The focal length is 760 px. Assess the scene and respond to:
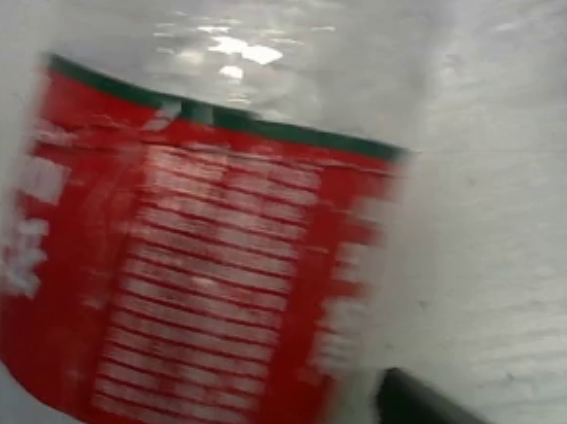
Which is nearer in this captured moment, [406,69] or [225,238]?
[225,238]

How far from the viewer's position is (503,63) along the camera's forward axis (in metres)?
0.16

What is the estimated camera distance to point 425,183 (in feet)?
0.52

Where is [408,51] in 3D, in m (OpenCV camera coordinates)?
(0.024, -0.031, 0.159)

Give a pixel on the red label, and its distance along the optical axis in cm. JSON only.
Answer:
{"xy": [189, 277], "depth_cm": 10.3}

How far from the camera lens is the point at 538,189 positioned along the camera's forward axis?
6.22 inches

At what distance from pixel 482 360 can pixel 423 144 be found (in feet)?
0.15

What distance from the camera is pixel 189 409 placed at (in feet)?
0.34

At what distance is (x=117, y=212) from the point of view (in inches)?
4.06

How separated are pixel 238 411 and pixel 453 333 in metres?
0.07

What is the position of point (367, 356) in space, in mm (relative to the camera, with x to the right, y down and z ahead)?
(18, 31, 160)

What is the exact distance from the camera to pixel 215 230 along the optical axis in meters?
0.10

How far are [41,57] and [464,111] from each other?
0.09 m

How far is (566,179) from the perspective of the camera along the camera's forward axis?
0.16 meters

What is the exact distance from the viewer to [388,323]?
160mm

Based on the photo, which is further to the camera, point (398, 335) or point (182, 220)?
point (398, 335)

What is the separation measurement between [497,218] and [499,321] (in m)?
0.02
